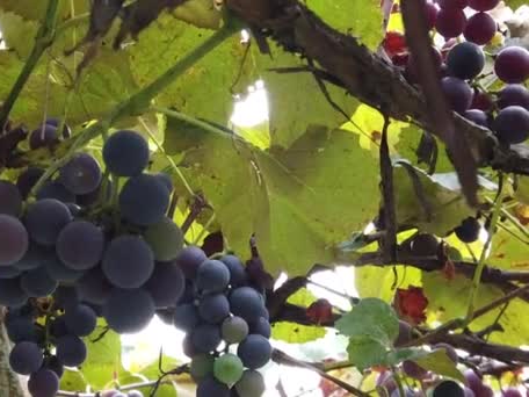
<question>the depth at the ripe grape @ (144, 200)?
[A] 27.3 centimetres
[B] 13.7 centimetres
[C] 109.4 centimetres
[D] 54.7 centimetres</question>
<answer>[D]</answer>
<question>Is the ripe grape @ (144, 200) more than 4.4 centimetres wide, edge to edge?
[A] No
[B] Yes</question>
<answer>[A]</answer>
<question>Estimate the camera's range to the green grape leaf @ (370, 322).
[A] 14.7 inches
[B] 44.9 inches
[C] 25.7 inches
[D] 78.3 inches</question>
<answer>[C]</answer>
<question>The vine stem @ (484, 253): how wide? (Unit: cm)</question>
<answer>0.3 centimetres</answer>
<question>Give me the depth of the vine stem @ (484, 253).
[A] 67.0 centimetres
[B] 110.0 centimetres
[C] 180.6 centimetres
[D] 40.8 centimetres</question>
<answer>[A]</answer>
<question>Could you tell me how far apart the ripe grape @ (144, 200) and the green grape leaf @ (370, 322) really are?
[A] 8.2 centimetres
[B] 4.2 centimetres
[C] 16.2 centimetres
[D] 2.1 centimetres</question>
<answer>[C]</answer>
